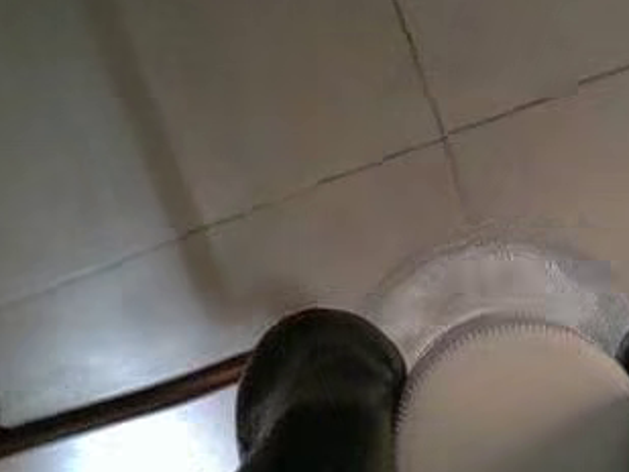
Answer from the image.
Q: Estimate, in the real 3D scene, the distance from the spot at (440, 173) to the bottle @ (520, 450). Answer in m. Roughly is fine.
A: 0.59
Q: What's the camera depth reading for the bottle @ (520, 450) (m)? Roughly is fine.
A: 0.08
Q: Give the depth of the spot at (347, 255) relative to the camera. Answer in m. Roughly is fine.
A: 0.70
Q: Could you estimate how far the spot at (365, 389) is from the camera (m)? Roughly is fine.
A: 0.08
